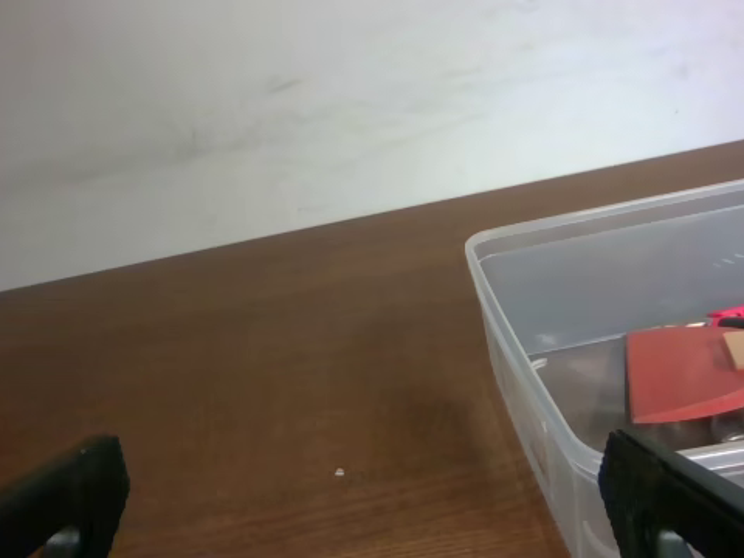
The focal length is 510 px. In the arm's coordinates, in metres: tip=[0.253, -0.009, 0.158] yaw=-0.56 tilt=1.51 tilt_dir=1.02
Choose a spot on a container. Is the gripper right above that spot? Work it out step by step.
Container: pixel (594, 273)
Where the gripper would land: below the picture
Gap right in the picture ~ 0.132 m
Gap up in the picture ~ 0.223 m
Picture right, in the arm's axes = (cos(yaw), sin(yaw)) = (cos(-0.56), sin(-0.56)) = (0.847, -0.531)
Picture up, in the arm's axes = (-sin(yaw), cos(yaw)) = (0.531, 0.847)
Move = gap right * picture right + gap up * picture up = 0.132 * (0.847, -0.531) + 0.223 * (0.531, 0.847) = (0.230, 0.119) m
Goal = tip + move = (0.253, -0.009) + (0.230, 0.119) = (0.483, 0.110) m
Length of the move = sqrt(0.230**2 + 0.119**2) = 0.259 m
Lined up (within 0.02 m)? 0.259 >= 0.02, so no
